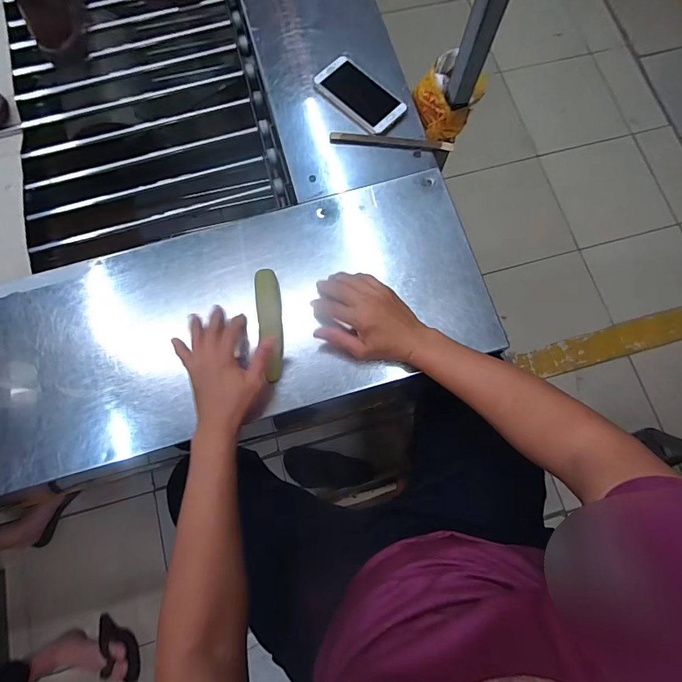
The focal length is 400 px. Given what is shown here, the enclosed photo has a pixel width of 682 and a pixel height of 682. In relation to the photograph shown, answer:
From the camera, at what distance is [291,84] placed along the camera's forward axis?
25.80 inches

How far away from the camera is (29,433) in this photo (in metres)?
0.536

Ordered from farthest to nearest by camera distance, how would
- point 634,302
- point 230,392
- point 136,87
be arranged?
1. point 634,302
2. point 136,87
3. point 230,392

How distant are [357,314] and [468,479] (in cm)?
32.1

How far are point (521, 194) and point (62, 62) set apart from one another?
4.699 feet

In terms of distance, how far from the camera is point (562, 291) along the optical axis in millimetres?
1389

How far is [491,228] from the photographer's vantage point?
1642 millimetres

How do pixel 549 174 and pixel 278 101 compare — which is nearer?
pixel 278 101

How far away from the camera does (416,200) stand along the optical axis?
60.4 centimetres

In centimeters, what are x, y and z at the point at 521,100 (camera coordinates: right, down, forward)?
(72.1, -96.1, 158.9)

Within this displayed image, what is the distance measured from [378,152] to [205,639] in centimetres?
66.3

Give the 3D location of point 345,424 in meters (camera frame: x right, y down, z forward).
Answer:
(0.015, 0.263, 1.257)

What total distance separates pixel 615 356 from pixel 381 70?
3.846 ft

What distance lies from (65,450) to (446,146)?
2.331 ft

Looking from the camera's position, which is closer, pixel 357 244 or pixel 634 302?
pixel 357 244

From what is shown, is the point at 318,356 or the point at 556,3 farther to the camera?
the point at 556,3

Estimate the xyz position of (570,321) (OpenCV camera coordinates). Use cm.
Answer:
(79.7, -6.7, 138.5)

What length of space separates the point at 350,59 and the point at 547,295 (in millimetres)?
1078

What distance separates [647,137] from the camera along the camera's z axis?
4.883 feet

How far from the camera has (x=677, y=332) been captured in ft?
4.438

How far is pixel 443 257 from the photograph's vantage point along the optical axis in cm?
58.5

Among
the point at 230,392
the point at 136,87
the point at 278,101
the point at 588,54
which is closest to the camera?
the point at 230,392

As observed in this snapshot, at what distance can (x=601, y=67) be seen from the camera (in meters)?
1.536
